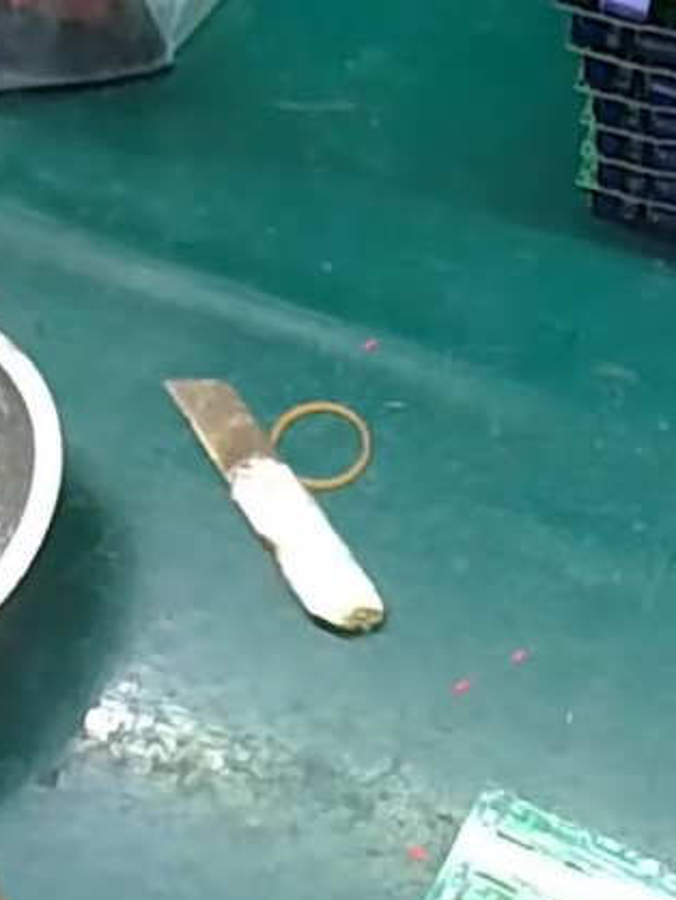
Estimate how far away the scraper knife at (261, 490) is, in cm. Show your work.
Edge pixels: (189, 378), (363, 632)
Actual size parallel to the image plane ≈ 8.9 cm
Size in the image = √((363 - 189)² + (632 - 378)²) = 308 px
Focal length ≈ 1220 px
Depth = focal length × actual size / size in the image = 1220 × 8.9 / 308 = 35.3 cm
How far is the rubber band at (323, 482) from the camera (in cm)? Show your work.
Edge pixels: (269, 436), (372, 436)
Actual size parallel to the image plane ≈ 3.1 cm
Size in the image = 372 - 269 = 103 px
Depth = focal length × actual size / size in the image = 1220 × 3.1 / 103 = 36.7 cm
